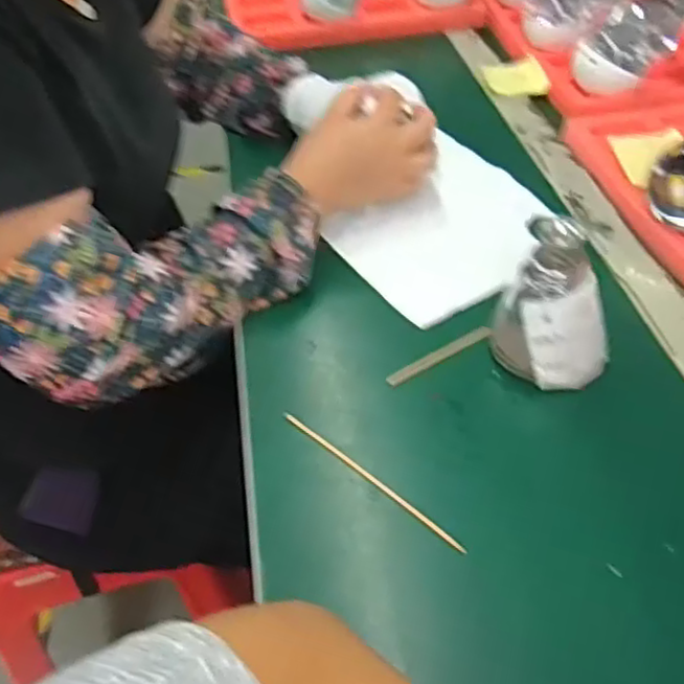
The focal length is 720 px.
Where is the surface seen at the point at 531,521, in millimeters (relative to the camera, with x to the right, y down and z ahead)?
(127, 120, 486)

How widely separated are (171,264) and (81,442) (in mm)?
191

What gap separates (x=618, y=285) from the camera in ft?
1.82

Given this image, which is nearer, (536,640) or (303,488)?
(536,640)

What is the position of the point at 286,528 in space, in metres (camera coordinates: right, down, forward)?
(-0.042, 0.140, 0.549)

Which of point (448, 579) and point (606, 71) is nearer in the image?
point (448, 579)

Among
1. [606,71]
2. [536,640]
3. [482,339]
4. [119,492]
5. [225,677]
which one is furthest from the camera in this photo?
[606,71]

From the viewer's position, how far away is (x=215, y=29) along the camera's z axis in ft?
2.56

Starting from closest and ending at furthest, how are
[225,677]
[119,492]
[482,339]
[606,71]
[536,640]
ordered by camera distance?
1. [225,677]
2. [536,640]
3. [482,339]
4. [119,492]
5. [606,71]

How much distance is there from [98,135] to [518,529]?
0.39 m

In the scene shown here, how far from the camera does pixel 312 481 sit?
0.55m

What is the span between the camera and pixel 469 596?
1.618 feet

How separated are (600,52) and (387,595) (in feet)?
1.91

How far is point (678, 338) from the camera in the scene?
518 millimetres

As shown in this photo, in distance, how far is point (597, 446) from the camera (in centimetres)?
47.5

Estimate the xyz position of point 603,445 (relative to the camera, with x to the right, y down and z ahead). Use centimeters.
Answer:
(17.2, 6.8, 47.4)

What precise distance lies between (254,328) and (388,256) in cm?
13.2

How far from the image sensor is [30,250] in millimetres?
446

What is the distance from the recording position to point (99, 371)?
48.4cm

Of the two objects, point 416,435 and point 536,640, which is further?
point 416,435

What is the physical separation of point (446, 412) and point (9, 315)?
11.67 inches

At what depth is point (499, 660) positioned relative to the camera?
1.548 feet

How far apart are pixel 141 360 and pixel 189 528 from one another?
8.80 inches
